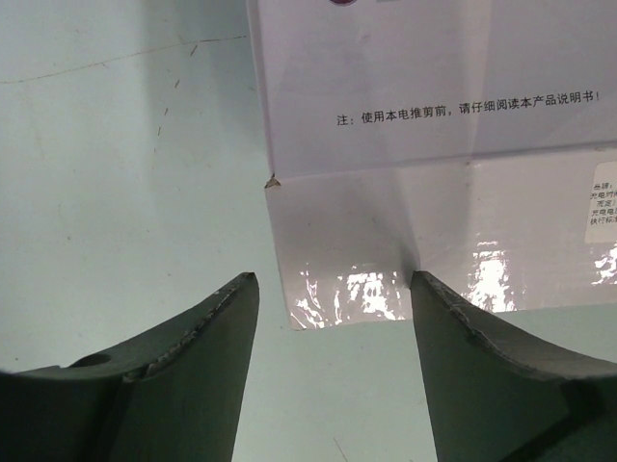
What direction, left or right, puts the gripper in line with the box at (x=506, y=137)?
Right
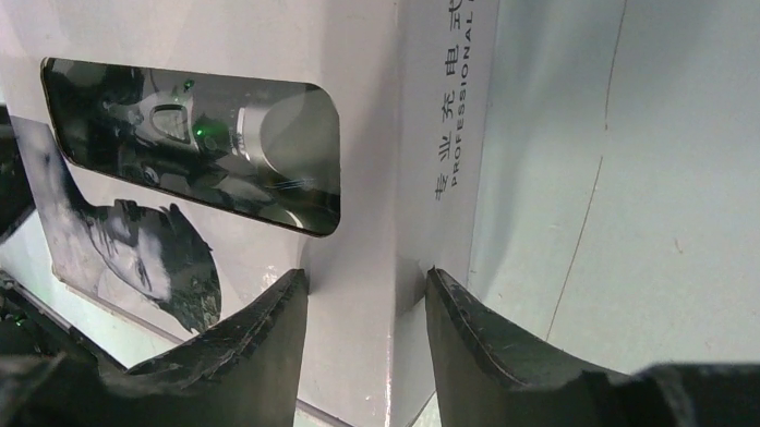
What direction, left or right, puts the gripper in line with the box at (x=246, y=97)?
Left
